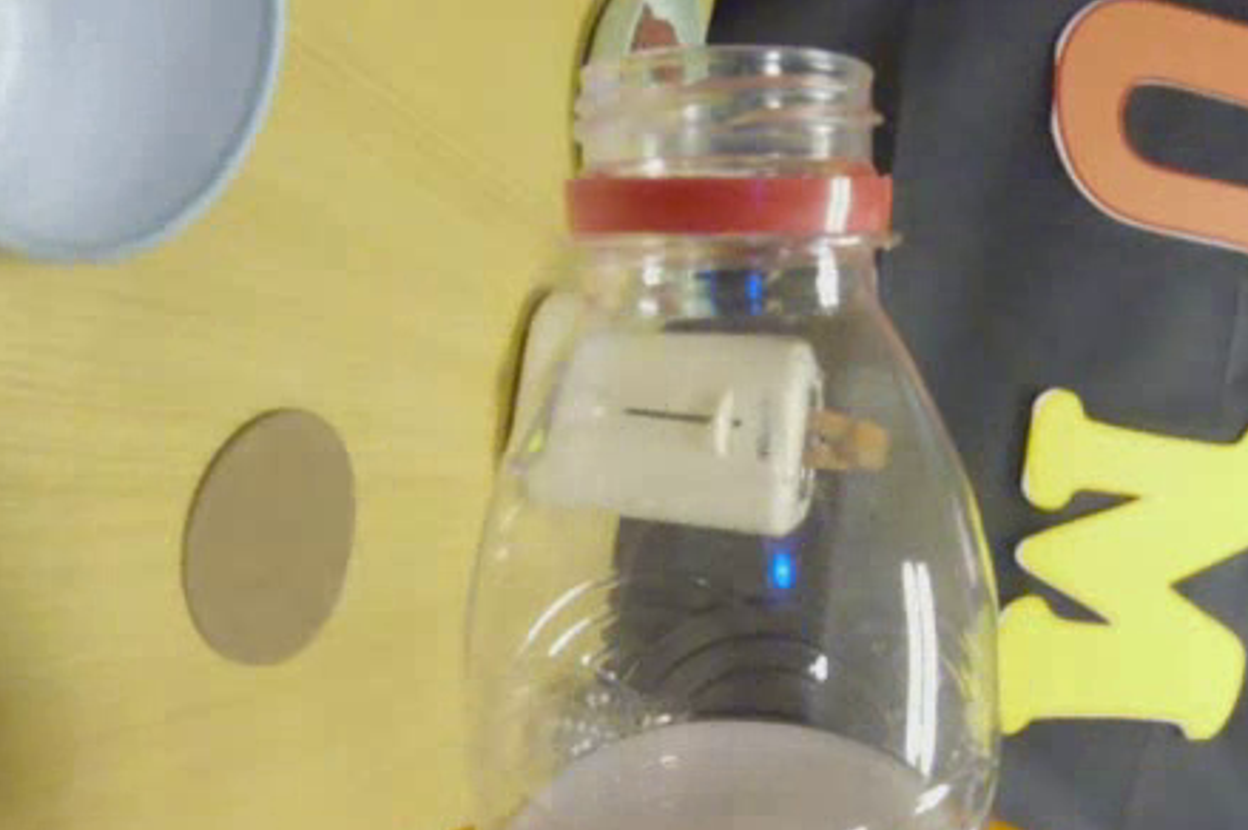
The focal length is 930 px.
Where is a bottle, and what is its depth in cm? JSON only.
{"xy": [729, 581], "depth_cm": 8.9}
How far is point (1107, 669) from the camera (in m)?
0.831
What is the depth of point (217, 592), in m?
0.309
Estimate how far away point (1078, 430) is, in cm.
82.2
